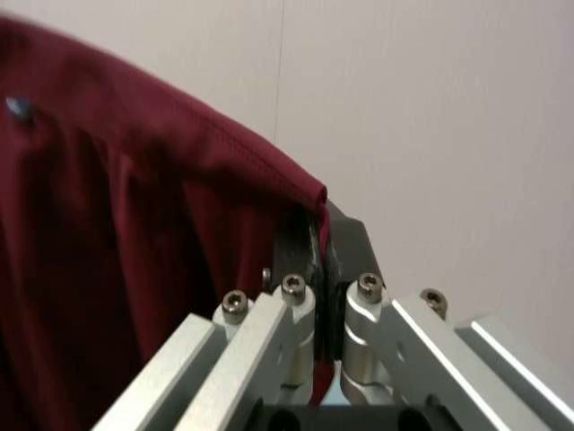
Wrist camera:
proximity winner the surface at (297, 101) vs the surface at (228, 140): surface at (228, 140)
camera range to the surface at (414, 239) (mm): 464
distance from the surface at (228, 140) to the surface at (297, 101) (mm): 415
the surface at (414, 239) to the surface at (508, 234) dist (mm): 120
the surface at (420, 136) camera depth (mm): 431
camera-to-surface at (508, 234) distance (mm): 397
